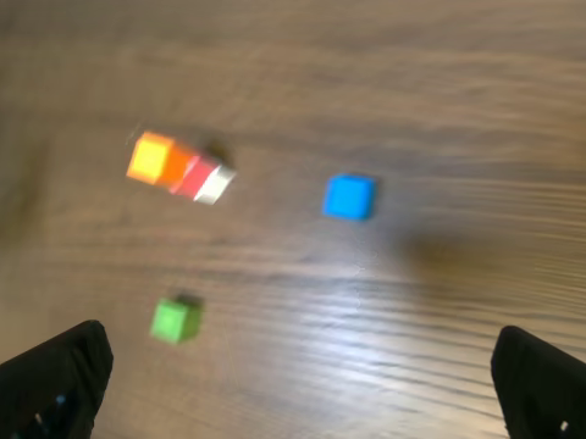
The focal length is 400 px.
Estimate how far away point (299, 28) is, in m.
0.34
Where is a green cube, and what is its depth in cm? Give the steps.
Pixel: (176, 315)
Edge pixels: (154, 317), (198, 326)
Size in pixels = √((198 - 154)² + (326 - 317)²) = 45 px
True size ≈ 3.5 cm
Distance = focal length · true size / size in pixels = 400 · 3.5 / 45 = 31.1 cm
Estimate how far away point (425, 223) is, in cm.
28.5
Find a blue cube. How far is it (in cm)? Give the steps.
Pixel: (350, 188)
Edge pixels: (327, 192), (371, 201)
Size in pixels = √((371 - 327)² + (201 - 192)²) = 45 px
True size ≈ 3.3 cm
Distance = focal length · true size / size in pixels = 400 · 3.3 / 45 = 29.3 cm
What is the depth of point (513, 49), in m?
0.28
